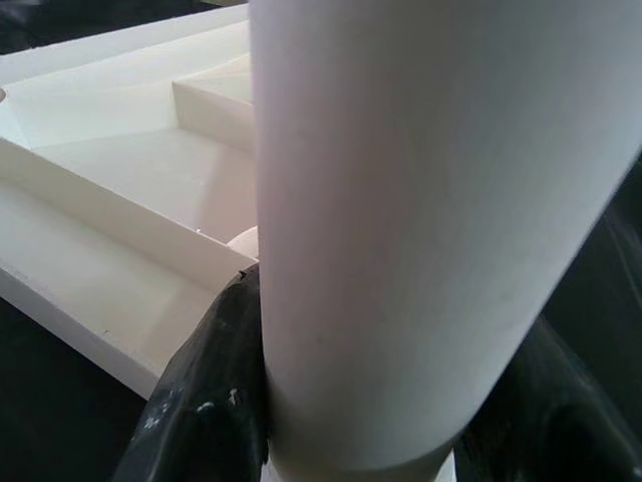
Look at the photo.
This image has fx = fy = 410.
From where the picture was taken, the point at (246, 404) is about 6 centimeters away.
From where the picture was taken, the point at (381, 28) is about 4 centimeters away.
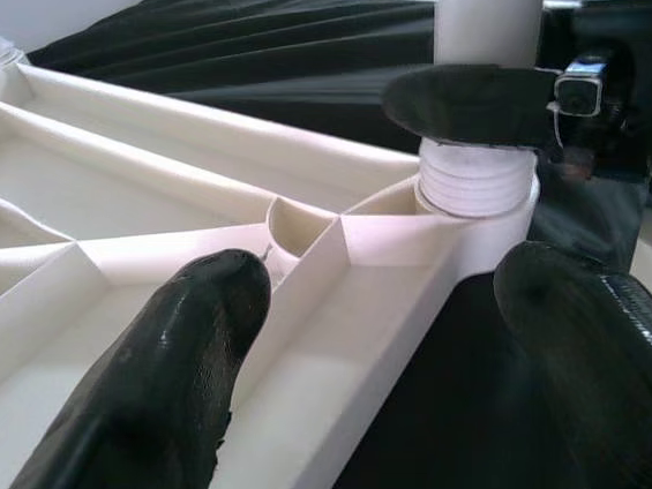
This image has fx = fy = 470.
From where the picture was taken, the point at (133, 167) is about 32 centimeters away.
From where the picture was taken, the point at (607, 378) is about 6 centimeters away.
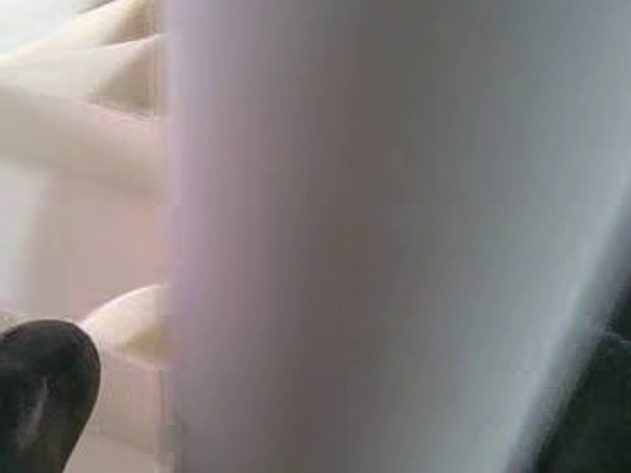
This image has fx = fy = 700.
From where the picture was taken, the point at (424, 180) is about 5 centimeters away.
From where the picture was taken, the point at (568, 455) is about 8 centimeters away.
